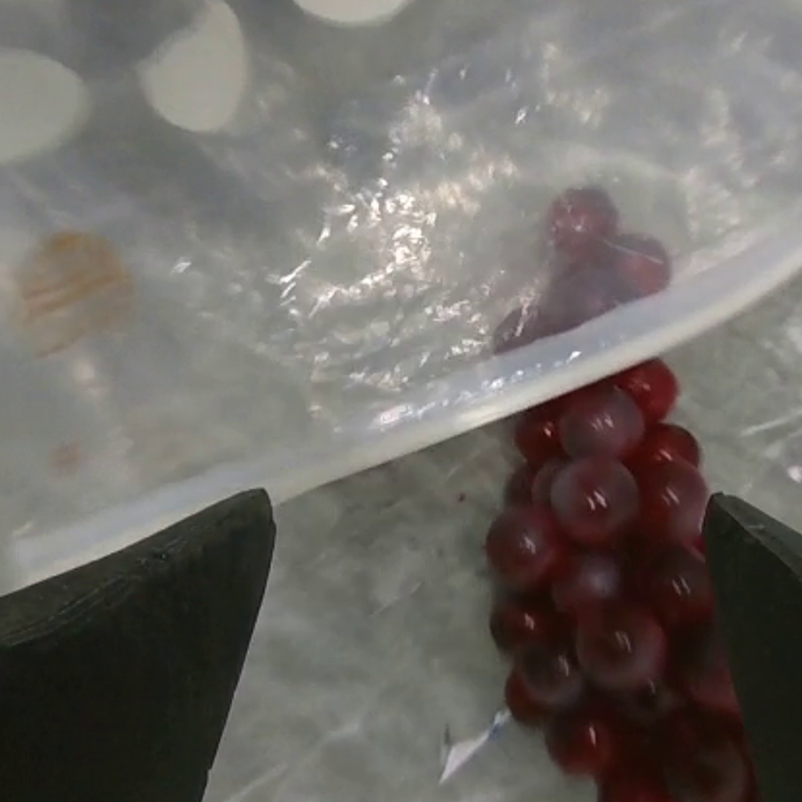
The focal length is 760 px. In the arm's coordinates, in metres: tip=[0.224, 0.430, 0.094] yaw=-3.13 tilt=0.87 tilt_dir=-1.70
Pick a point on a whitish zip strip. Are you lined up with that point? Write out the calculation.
Whitish zip strip: pixel (460, 412)
Where the gripper would land, going straight down: (453, 475)
Gap right in the picture ≈ 0.002 m
Gap up in the picture ≈ 0.018 m
Picture right, in the arm's axes = (cos(yaw), sin(yaw)) = (cos(-3.13), sin(-3.13)) = (-1.000, -0.012)
Picture up, in the arm's axes = (-sin(yaw), cos(yaw)) = (0.012, -1.000)
Move = gap right × picture right + gap up × picture up = 0.002 × (-1.000, -0.012) + 0.018 × (0.012, -1.000) = (-0.002, -0.018) m
Goal = tip + move = (0.224, 0.430) + (-0.002, -0.018) = (0.222, 0.412) m
Length of the move = √((-0.002)² + (-0.018)²) = 0.018 m
Lined up (within 0.02 m)? 0.018 < 0.02, so yes
